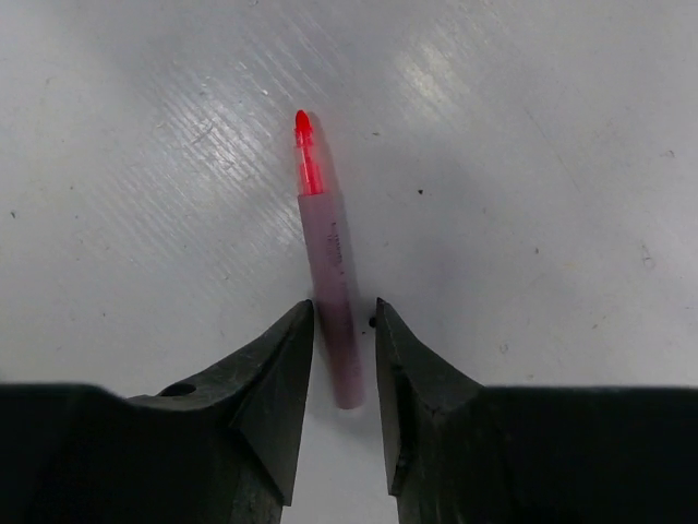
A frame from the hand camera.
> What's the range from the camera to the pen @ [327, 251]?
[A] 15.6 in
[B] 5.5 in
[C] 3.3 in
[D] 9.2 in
B
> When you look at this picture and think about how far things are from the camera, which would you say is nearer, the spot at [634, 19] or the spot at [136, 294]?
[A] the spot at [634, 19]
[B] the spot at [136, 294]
A
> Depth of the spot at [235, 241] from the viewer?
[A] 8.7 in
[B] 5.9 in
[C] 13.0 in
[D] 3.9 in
B
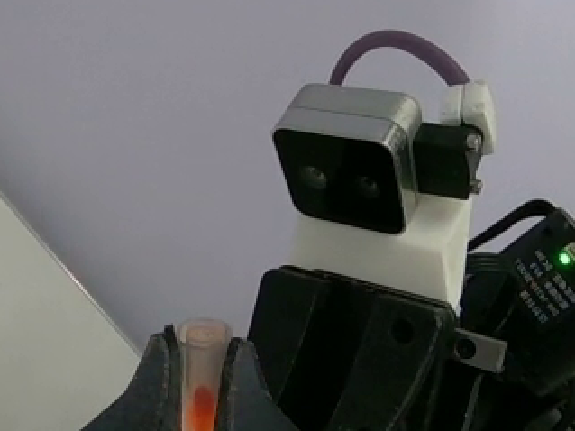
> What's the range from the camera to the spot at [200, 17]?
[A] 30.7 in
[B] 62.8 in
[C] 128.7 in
A
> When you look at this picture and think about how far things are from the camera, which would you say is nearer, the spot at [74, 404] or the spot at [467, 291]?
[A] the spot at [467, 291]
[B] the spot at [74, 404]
A
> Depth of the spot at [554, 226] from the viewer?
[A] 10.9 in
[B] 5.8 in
A
